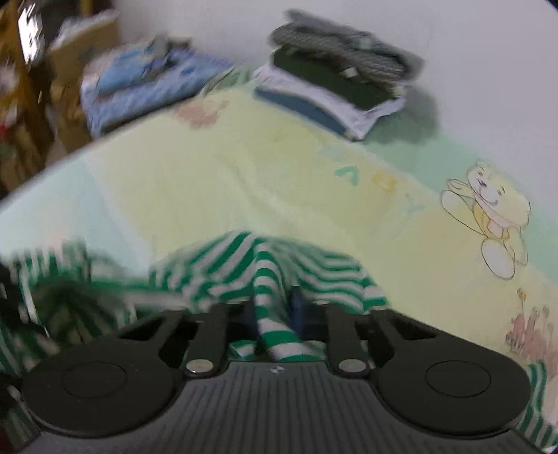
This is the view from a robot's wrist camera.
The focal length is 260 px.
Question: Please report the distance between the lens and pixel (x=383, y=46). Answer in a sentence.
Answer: The distance between the camera and pixel (x=383, y=46) comes out to 28.5 cm.

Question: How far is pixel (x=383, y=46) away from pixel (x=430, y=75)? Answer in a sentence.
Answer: From pixel (x=383, y=46) to pixel (x=430, y=75) it is 17.5 cm.

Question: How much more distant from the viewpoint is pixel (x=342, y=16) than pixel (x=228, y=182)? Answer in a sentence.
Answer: Behind pixel (x=228, y=182), at a greater camera distance, sits pixel (x=342, y=16), by 13.0 cm.

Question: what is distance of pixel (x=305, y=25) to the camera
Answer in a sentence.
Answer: The range from the camera to pixel (x=305, y=25) is 33.0 cm.

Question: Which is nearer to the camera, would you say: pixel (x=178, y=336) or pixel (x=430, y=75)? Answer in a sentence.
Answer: Between pixel (x=178, y=336) and pixel (x=430, y=75), the lens is nearest to pixel (x=178, y=336).

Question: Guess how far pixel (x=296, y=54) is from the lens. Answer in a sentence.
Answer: Pixel (x=296, y=54) is at a depth of 35.2 cm.

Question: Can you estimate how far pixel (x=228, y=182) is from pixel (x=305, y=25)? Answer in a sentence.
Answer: A straight line from pixel (x=305, y=25) to pixel (x=228, y=182) would be 29.6 cm long.

